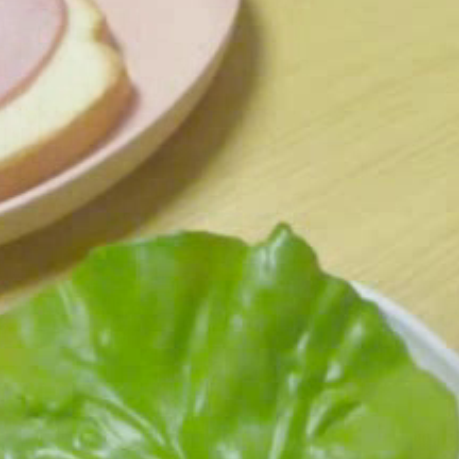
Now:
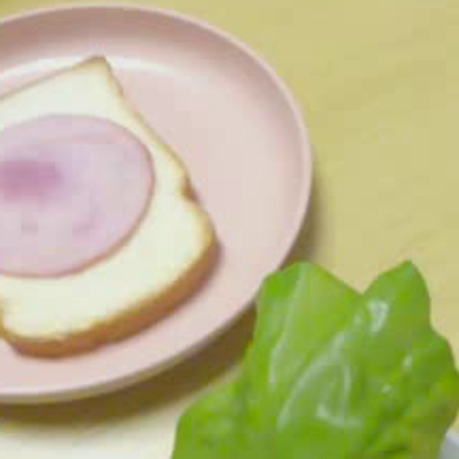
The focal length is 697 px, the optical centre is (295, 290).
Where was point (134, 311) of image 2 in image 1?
[19, 159]
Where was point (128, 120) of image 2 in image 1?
out of view
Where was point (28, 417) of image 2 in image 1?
out of view
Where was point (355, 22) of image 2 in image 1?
out of view
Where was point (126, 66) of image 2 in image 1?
out of view
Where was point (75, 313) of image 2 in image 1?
out of view
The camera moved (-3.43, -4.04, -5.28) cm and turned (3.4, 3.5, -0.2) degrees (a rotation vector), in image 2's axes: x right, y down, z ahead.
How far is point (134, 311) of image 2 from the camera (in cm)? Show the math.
In image 1: (19, 159)
Lens distortion: too large to triangulate
Depth ≈ 23.3 cm
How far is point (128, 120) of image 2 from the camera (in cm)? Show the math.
In image 1: out of view, so can't triangulate
Depth ≈ 27.3 cm
